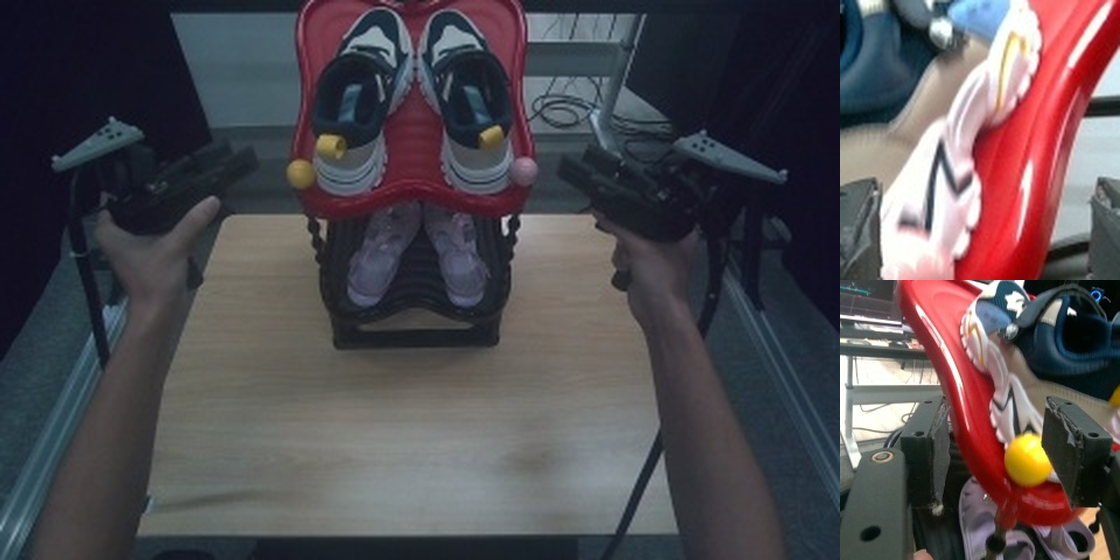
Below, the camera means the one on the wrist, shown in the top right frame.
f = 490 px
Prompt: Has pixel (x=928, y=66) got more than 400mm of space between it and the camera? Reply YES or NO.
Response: NO

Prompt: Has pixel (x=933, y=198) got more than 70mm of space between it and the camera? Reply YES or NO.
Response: YES

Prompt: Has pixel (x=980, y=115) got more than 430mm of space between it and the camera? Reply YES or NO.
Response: NO

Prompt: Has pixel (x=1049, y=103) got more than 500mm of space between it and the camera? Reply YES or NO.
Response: NO

